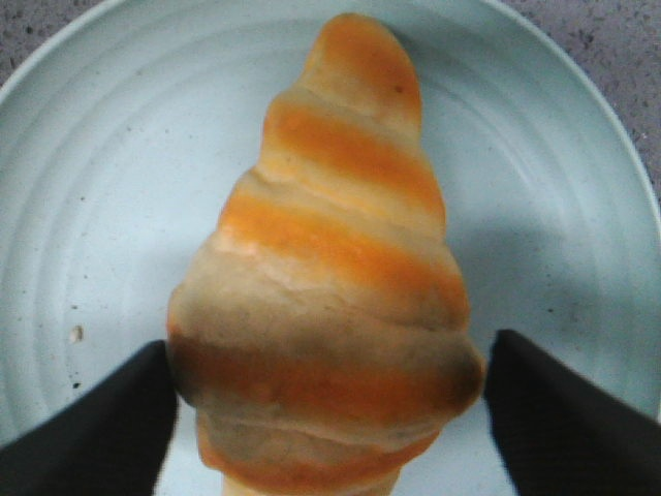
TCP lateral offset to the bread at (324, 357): left by 0.003 metres
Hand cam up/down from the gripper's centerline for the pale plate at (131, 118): up
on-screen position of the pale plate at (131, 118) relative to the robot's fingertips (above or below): above
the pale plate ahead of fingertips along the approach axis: 0.050 metres
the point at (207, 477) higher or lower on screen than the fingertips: lower
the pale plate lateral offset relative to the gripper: left by 0.058 metres
